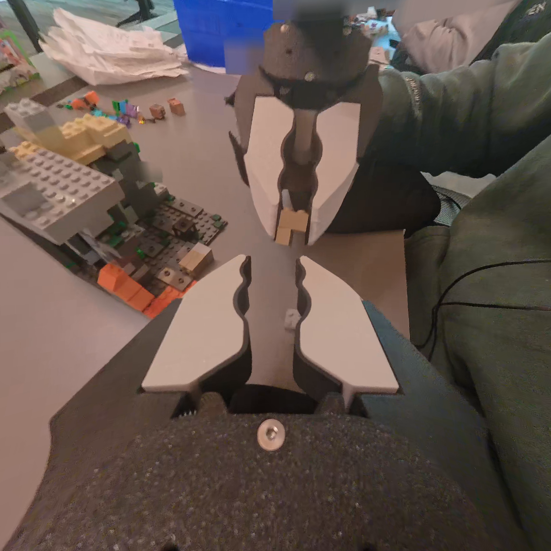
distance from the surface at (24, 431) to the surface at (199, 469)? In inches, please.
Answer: about 7.7 inches
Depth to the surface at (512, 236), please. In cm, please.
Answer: about 17.1 centimetres
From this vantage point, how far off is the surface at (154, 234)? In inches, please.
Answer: about 9.6 inches
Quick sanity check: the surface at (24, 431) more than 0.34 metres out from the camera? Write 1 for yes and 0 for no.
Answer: 0
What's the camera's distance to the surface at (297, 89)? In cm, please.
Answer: about 15.3 centimetres
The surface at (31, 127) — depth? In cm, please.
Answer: about 14.7 centimetres
